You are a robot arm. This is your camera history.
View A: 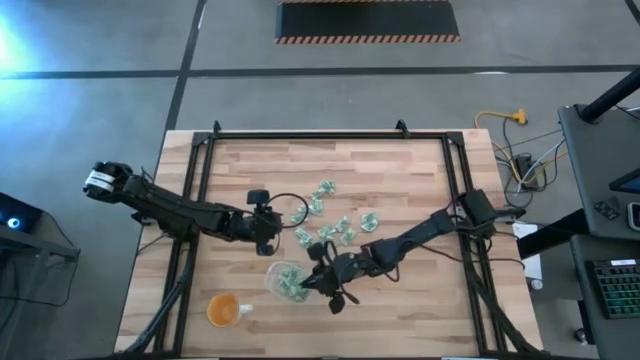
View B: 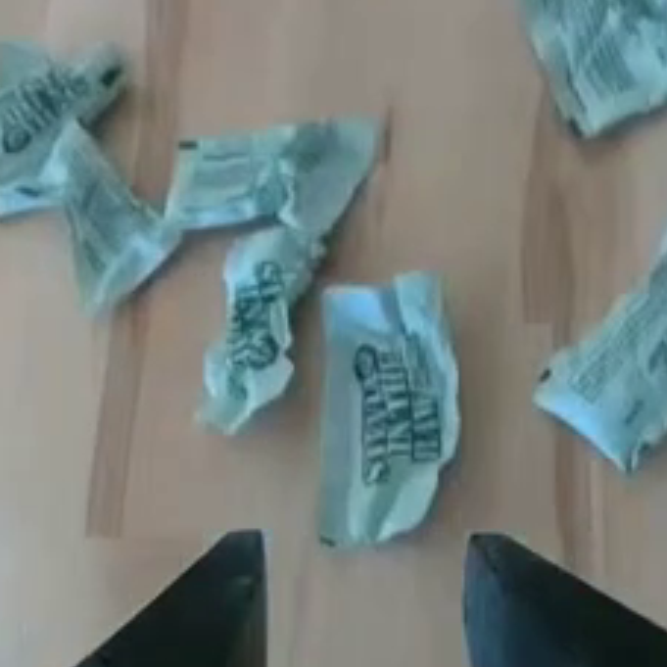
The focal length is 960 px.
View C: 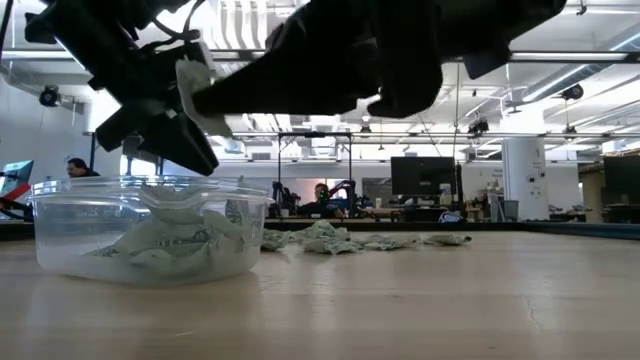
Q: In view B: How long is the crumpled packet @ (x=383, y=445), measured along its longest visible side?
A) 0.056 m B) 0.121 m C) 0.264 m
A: A
